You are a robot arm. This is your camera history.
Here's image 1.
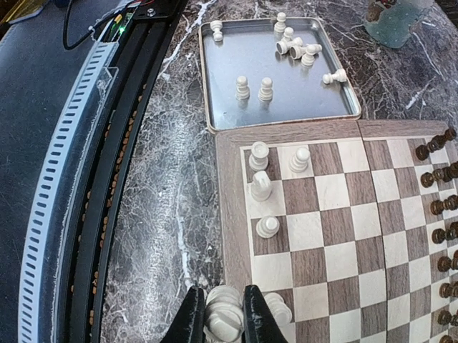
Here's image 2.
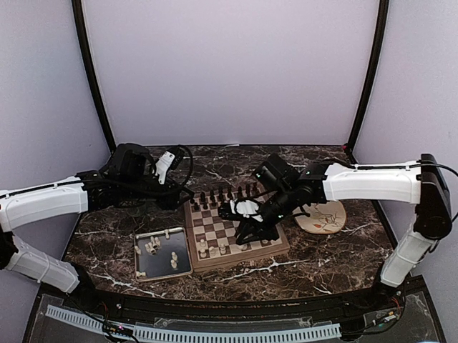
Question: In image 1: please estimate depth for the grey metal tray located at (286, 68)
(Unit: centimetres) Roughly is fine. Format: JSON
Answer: {"value_cm": 27}

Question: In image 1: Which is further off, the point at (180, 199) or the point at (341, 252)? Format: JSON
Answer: {"value": "point at (180, 199)"}

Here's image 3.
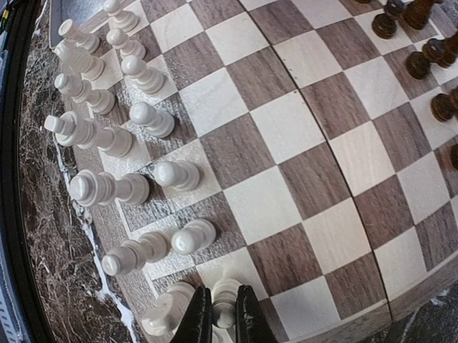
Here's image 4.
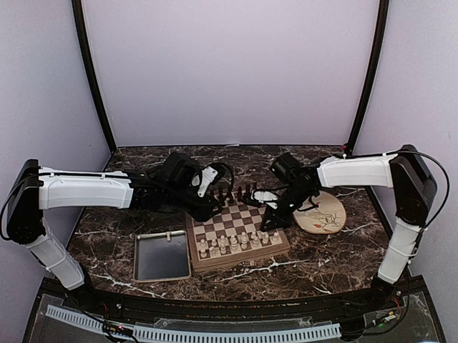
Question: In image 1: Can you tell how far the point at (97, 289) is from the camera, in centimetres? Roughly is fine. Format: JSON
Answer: {"value_cm": 21}

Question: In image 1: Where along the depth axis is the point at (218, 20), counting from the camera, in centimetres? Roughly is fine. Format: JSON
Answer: {"value_cm": 28}

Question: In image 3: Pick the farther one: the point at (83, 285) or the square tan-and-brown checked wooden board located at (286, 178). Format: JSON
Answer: {"value": "point at (83, 285)"}

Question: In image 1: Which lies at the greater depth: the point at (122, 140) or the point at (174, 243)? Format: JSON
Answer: {"value": "point at (122, 140)"}

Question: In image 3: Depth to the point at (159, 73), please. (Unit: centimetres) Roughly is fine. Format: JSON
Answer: {"value_cm": 13}

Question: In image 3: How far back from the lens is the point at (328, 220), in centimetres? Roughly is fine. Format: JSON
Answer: {"value_cm": 11}

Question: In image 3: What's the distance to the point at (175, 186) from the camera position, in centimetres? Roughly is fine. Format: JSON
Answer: {"value_cm": 12}

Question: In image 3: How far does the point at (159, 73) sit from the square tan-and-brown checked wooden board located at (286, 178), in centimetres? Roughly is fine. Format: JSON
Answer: {"value_cm": 9}

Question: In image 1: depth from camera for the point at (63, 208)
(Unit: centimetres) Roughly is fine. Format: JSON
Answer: {"value_cm": 23}

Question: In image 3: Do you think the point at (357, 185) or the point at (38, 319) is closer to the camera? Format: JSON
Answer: {"value": "point at (357, 185)"}

